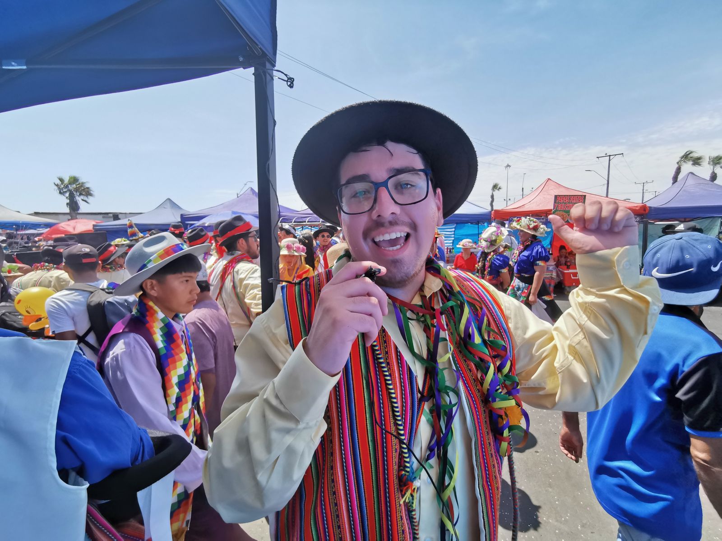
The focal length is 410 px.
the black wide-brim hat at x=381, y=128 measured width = 31.7 cm
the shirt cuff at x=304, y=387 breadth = 7.8 cm
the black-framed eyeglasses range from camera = 65.0 cm
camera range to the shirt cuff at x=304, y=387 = 49.0 cm
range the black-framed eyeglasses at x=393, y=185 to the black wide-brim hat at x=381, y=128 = 11.5 cm
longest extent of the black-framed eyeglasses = 14.9 cm
